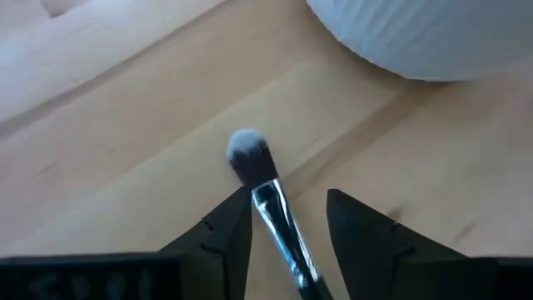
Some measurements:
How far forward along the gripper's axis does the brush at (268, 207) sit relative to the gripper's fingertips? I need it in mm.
6 millimetres or so.

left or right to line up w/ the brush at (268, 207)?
I'm going with left.

